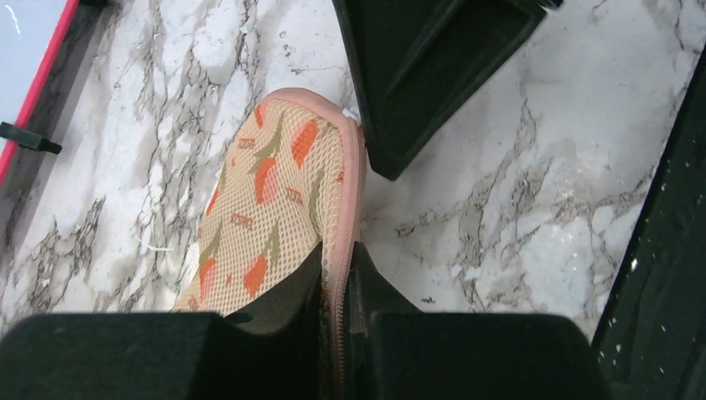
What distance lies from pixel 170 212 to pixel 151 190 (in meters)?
0.028

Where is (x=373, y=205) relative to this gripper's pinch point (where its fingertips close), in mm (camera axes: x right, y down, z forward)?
(19, -18, 99)

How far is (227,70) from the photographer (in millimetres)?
296

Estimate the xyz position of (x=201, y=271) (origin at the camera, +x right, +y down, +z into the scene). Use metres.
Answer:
(-0.096, 0.041, 0.223)

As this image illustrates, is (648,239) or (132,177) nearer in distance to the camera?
(648,239)

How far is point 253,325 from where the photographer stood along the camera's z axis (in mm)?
66

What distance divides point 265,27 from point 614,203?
0.281 metres

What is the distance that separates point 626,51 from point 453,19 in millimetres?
176

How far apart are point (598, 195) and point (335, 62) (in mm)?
199

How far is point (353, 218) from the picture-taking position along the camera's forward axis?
121mm

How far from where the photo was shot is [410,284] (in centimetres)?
23.5

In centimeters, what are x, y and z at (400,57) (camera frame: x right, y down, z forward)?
(1.6, -5.1, 12.6)

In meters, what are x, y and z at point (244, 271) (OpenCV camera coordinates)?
(-0.060, 0.036, 0.195)

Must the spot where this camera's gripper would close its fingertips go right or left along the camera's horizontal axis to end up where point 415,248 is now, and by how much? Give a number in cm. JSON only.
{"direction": "right", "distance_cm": 4.6}

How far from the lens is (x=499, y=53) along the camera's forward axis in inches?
4.47

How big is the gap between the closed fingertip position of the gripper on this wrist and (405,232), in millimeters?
100

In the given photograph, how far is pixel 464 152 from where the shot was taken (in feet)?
0.781

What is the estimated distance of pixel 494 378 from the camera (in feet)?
0.099

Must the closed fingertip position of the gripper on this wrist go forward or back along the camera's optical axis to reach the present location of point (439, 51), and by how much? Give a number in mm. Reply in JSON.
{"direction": "back", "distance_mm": 26}

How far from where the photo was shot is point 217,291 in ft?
0.676

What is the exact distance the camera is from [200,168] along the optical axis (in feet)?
0.949

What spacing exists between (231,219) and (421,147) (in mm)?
123

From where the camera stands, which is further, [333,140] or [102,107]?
[102,107]

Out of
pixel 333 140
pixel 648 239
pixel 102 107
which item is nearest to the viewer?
pixel 333 140

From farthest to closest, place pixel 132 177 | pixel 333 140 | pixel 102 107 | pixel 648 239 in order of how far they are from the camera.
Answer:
pixel 102 107, pixel 132 177, pixel 648 239, pixel 333 140

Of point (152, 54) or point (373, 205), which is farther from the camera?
point (152, 54)

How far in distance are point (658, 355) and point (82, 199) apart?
1.429ft
